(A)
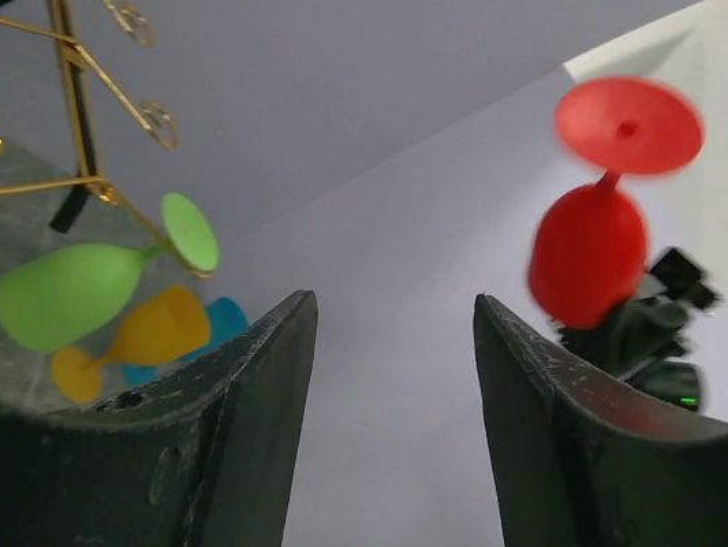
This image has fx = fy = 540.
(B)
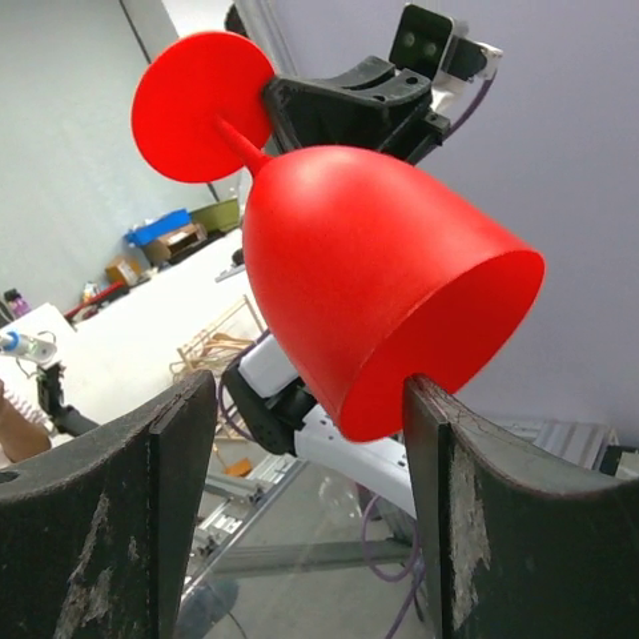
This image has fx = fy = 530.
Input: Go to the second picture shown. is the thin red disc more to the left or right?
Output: left
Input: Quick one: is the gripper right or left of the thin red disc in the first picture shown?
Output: left
